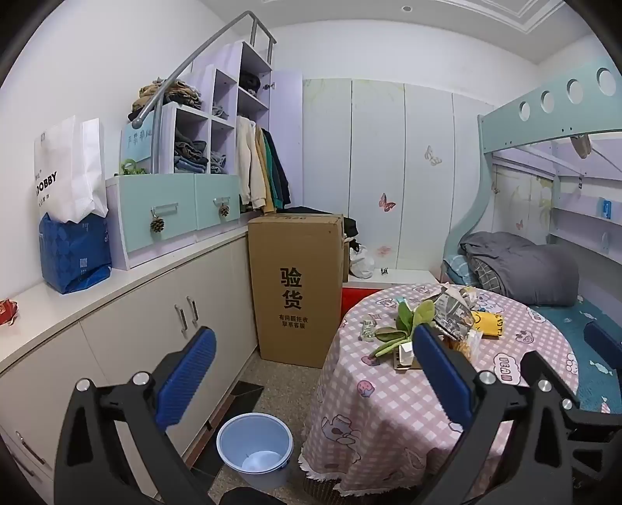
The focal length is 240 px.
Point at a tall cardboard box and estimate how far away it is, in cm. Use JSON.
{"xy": [294, 251], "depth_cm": 110.4}
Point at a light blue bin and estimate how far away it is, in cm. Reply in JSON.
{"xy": [253, 444], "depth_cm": 69.1}
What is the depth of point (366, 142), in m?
1.54
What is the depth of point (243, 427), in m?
0.66
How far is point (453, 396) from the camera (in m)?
0.07
